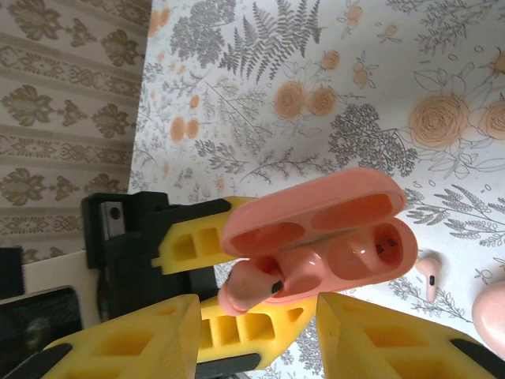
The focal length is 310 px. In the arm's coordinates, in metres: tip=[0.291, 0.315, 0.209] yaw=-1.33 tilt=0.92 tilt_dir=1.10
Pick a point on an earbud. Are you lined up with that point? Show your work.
Earbud: at (427, 266)
Spot straight below the gripper: (297, 295)
Error right in the picture ≈ -0.006 m (measured in the arm's xy plane; from this camera angle, the point appears right of the landing spot)
Error up in the picture ≈ -0.010 m (measured in the arm's xy plane; from this camera angle, the point appears above the landing spot)
Picture right, in the arm's axes = (cos(yaw), sin(yaw)) = (cos(-1.33), sin(-1.33)) = (0.238, -0.971)
Picture up, in the arm's axes = (-sin(yaw), cos(yaw)) = (0.971, 0.238)
Move = error right × picture right + error up × picture up = -0.006 × (0.238, -0.971) + (-0.010) × (0.971, 0.238) = (-0.011, 0.003) m
New position = tip + move = (0.291, 0.315) + (-0.011, 0.003) = (0.280, 0.318) m
Length of the move = √((-0.011)² + 0.003²) = 0.011 m
Lined up (within 0.02 m)? 0.011 < 0.02, so yes
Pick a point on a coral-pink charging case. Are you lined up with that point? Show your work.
Coral-pink charging case: at (328, 232)
Spot straight below the gripper: (297, 295)
Error right in the picture ≈ 0.012 m
Error up in the picture ≈ 0.021 m
Picture right, in the arm's axes = (cos(yaw), sin(yaw)) = (cos(-1.33), sin(-1.33)) = (0.238, -0.971)
Picture up, in the arm's axes = (-sin(yaw), cos(yaw)) = (0.971, 0.238)
Move = error right × picture right + error up × picture up = 0.012 × (0.238, -0.971) + 0.021 × (0.971, 0.238) = (0.023, -0.007) m
New position = tip + move = (0.291, 0.315) + (0.023, -0.007) = (0.314, 0.308) m
Length of the move = √(0.023² + (-0.007)²) = 0.024 m
Lined up (within 0.02 m)? 0.024 ≥ 0.02, so no
